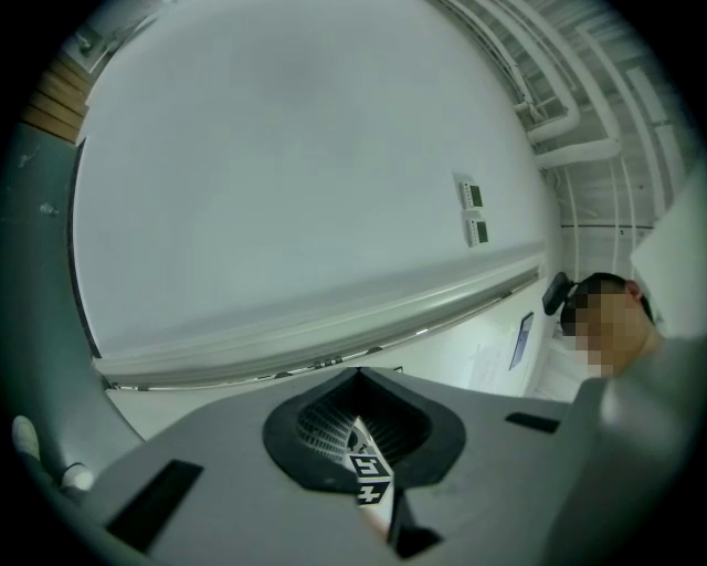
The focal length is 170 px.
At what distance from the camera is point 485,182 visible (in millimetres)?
389

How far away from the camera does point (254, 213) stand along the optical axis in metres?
0.284

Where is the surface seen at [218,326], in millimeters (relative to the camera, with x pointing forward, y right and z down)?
(287, -282, 88)

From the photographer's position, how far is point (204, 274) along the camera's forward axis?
276 millimetres

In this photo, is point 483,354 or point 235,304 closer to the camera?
point 235,304

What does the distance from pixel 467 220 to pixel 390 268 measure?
27.4cm

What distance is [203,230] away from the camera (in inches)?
10.37

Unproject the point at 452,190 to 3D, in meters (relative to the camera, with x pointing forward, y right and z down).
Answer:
(0.366, 0.260, -0.248)

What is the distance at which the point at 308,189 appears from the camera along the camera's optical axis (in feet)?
0.985

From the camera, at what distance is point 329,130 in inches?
11.36

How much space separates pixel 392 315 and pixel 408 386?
0.935 feet

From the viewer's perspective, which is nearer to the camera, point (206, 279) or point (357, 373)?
point (357, 373)

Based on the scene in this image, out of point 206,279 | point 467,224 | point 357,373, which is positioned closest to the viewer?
point 357,373

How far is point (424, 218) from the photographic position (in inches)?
14.06

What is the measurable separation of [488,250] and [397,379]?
0.529 metres

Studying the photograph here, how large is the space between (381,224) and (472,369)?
1.725 feet

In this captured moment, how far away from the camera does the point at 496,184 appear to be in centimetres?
40.1

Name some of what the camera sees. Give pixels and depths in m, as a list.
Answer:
- plain pale wall (288, 177): 0.288 m
